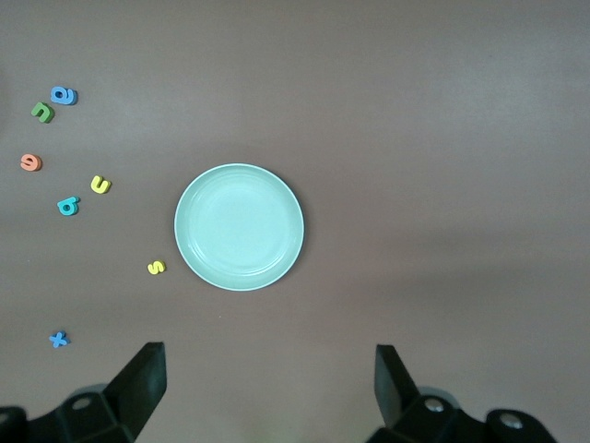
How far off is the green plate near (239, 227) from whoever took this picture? 566 millimeters
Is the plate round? Yes, the plate is round.
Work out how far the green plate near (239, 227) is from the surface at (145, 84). 257 millimeters
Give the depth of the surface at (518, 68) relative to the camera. 525 millimeters
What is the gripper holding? The gripper isn't holding anything.
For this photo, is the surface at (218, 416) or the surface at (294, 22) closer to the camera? the surface at (294, 22)
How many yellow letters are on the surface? There are two yellow letters.
